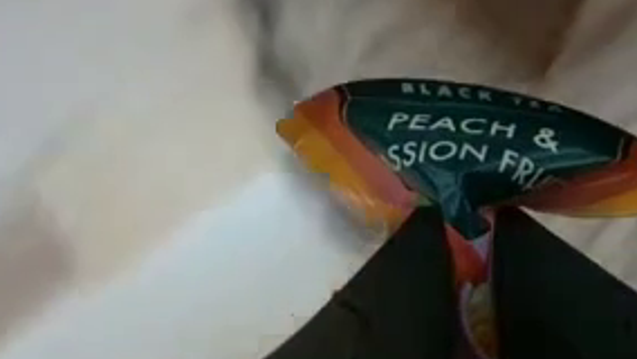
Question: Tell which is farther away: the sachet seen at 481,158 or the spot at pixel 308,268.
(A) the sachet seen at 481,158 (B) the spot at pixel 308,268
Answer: B

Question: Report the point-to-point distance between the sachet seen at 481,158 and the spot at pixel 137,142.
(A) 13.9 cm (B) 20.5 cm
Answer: A

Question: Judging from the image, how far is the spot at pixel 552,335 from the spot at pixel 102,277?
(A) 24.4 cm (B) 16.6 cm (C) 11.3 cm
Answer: B

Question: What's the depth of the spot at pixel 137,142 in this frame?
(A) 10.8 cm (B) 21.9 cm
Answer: B

